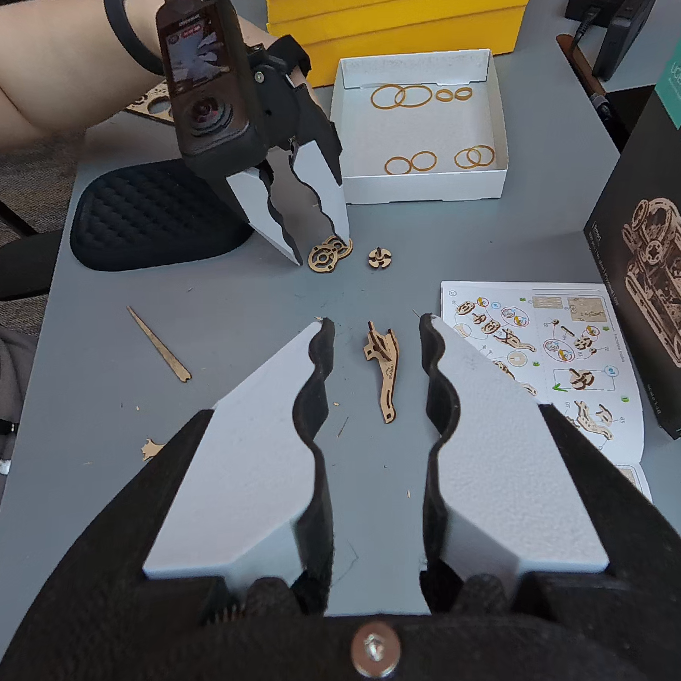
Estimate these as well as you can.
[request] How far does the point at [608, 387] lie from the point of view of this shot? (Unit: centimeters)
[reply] about 28.4 centimeters
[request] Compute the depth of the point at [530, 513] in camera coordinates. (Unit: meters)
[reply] about 0.066 meters
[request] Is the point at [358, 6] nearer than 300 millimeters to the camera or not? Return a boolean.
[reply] false
